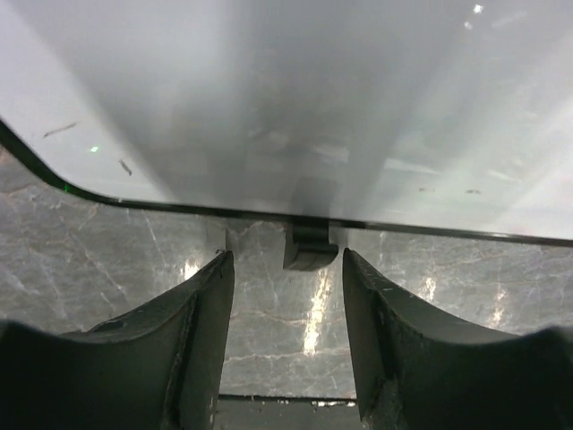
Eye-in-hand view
Out of the point at (x=54, y=190) and the point at (x=480, y=275), closest to the camera is the point at (x=54, y=190).
Between the point at (x=110, y=174) and the point at (x=152, y=228), the one closer to the camera is the point at (x=110, y=174).
In this image, the depth of the point at (x=274, y=408) is roughly 21.2 centimetres.
The scene depth at the point at (x=349, y=193) is 10.0 centimetres.
Taking depth into account, the point at (x=152, y=228) and the point at (x=54, y=190) are 3.9 centimetres apart.
As far as I can tell, the point at (x=353, y=170) is 9.0 centimetres from the camera.
